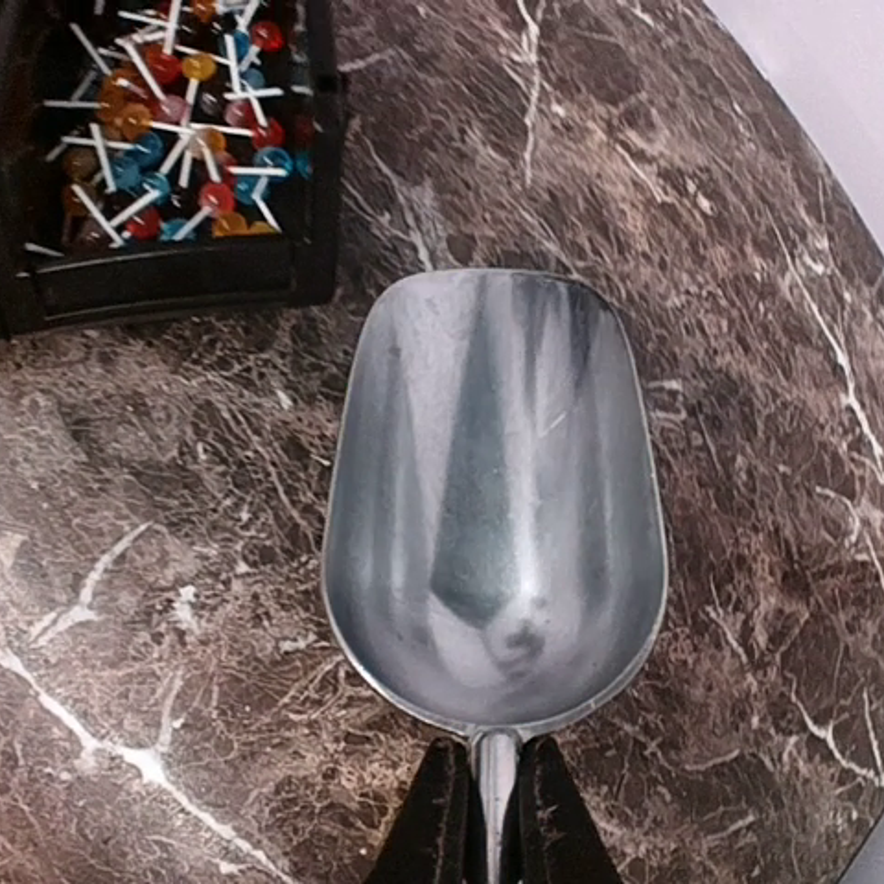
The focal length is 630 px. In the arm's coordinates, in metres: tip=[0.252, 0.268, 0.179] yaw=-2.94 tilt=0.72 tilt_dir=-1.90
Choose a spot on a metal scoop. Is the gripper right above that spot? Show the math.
Metal scoop: pixel (496, 553)
Where the gripper would land: (327, 632)
Offset right in the picture ≈ 0.005 m
Offset up in the picture ≈ 0.036 m
Picture right, in the arm's axes = (cos(yaw), sin(yaw)) = (cos(-2.94), sin(-2.94)) = (-0.980, -0.200)
Picture up, in the arm's axes = (-sin(yaw), cos(yaw)) = (0.200, -0.980)
Move = offset right × picture right + offset up × picture up = 0.005 × (-0.980, -0.200) + 0.036 × (0.200, -0.980) = (0.002, -0.036) m
Target = tip + move = (0.252, 0.268) + (0.002, -0.036) = (0.254, 0.232) m
Length of the move = √(0.002² + (-0.036)²) = 0.036 m
Lined up (within 0.02 m)? 0.036 ≥ 0.02, so no
